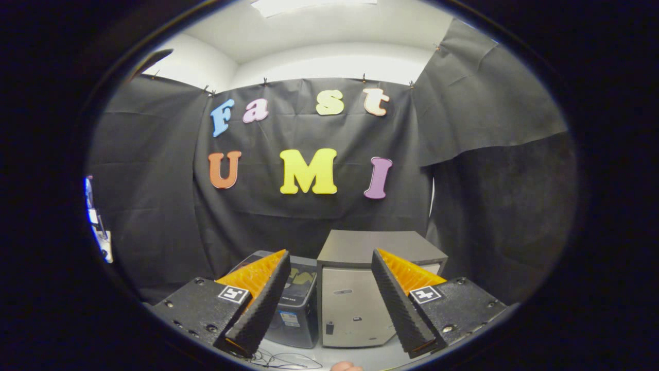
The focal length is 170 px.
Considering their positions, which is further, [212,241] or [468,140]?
[212,241]

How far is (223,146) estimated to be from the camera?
472mm

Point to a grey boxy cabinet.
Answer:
[355, 304]

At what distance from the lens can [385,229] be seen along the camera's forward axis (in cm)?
47.4

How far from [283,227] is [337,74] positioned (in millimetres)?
613

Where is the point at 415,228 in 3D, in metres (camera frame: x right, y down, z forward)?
(0.262, 0.148, 0.475)

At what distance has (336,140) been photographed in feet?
1.46

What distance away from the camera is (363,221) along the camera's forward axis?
0.47m

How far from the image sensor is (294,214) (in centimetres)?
47.4

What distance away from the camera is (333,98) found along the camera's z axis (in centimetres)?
43.8

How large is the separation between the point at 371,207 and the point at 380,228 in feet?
0.27

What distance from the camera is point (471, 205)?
0.44 meters

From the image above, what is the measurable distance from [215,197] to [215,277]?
1.488 ft

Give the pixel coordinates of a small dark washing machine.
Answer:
(297, 309)

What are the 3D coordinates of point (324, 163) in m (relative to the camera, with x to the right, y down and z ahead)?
(-0.027, -0.078, 0.451)

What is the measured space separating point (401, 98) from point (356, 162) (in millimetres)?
297

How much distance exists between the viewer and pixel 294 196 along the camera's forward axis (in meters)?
0.47
